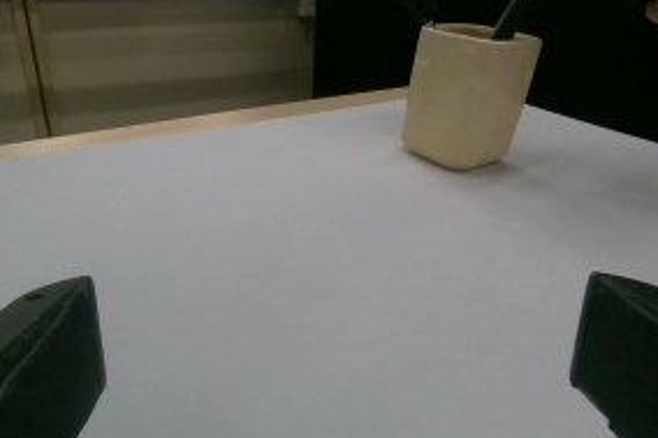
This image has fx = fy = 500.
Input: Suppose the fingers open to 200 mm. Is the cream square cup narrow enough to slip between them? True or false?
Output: true
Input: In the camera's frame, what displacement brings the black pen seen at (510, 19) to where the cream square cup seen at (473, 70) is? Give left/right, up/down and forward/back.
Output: left: 33 mm; down: 44 mm; back: 7 mm
